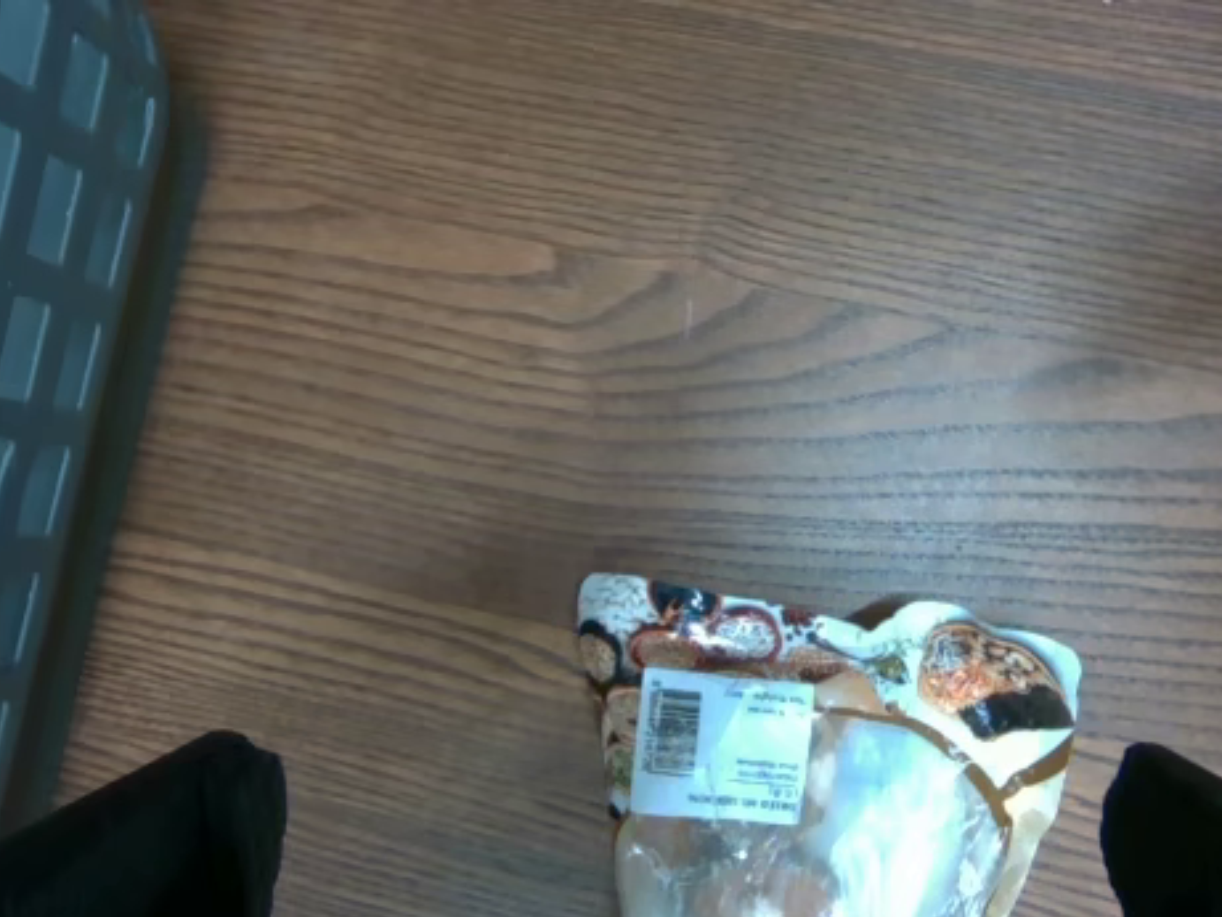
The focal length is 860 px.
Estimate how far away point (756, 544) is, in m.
0.278
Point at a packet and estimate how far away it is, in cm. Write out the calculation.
Position in the image: (833, 754)
Endpoints: (605, 764), (1066, 764)
Apparent size = 1066 - 605 = 461 px
Physical size ≈ 13.2 cm
Depth = focal length · physical size / apparent size = 860 · 13.2 / 461 = 24.6 cm
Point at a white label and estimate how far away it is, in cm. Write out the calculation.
Position in the image: (722, 727)
Endpoints: (637, 740), (805, 756)
Apparent size = √((805 - 637)² + (756 - 740)²) = 169 px
Physical size ≈ 4.8 cm
Depth = focal length · physical size / apparent size = 860 · 4.8 / 169 = 24.4 cm
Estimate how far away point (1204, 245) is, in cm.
27.9
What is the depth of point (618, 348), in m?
0.285
